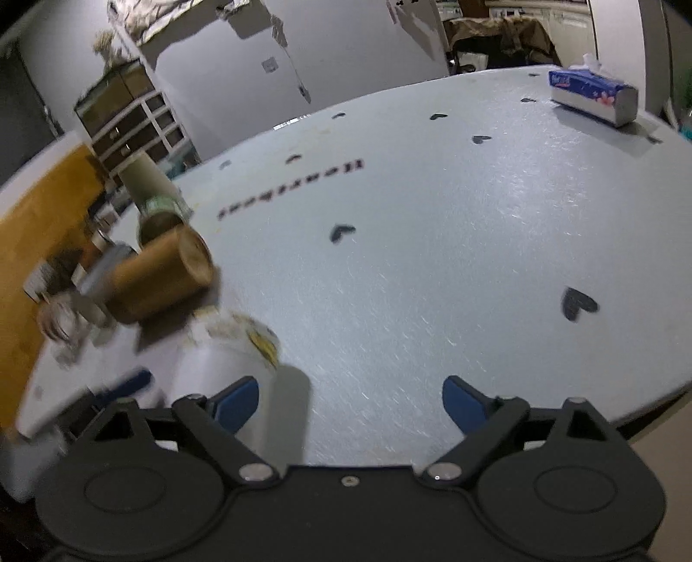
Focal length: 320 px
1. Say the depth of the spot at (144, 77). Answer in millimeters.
890 mm
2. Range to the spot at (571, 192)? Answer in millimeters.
234 mm
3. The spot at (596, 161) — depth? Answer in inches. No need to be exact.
10 in
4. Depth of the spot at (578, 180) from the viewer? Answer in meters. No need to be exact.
0.24 m
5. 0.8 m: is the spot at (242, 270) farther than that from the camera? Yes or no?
no
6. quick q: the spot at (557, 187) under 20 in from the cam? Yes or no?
yes
